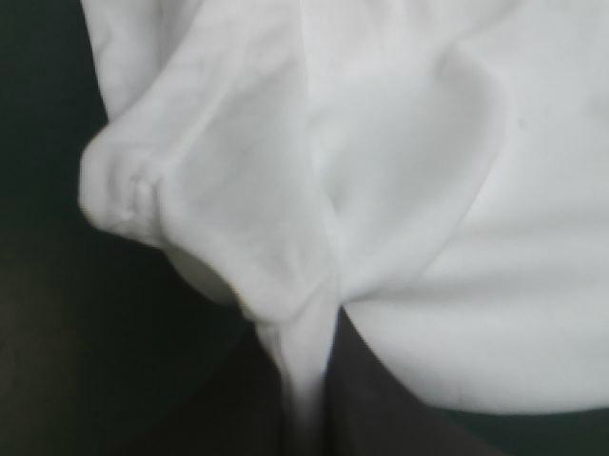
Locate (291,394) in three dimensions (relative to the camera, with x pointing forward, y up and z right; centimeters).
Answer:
(8.7, -3.5, -0.2)

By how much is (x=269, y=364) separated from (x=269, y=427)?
0.019 meters

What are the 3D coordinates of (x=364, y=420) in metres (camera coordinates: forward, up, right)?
(0.067, -0.030, 0.009)

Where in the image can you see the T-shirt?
(400, 181)

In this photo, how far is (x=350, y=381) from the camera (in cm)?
7.8

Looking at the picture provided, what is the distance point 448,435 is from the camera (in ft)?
0.204

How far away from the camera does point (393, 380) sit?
0.261ft

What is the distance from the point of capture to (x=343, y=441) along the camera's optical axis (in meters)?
0.062

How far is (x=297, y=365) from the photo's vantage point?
0.089 m

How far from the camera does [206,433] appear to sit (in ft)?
0.206

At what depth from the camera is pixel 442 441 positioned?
2.39 inches

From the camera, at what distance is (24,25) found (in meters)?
0.221
